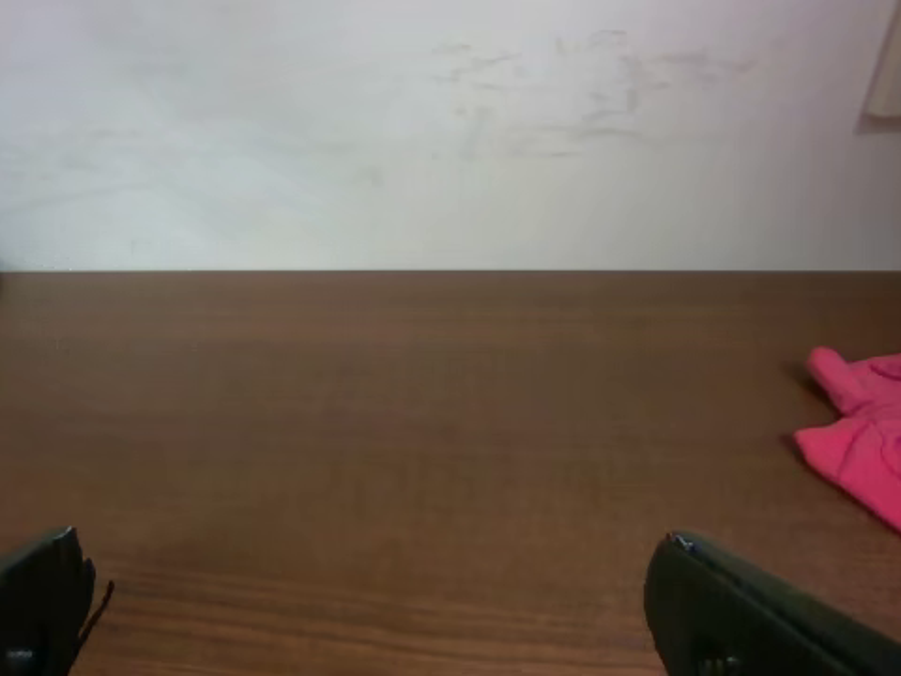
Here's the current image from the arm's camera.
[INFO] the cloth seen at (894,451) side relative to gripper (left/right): right
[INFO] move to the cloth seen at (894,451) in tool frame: 28.8 cm to the right, 12.4 cm down and 20.5 cm forward
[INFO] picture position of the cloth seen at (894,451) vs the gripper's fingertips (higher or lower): higher
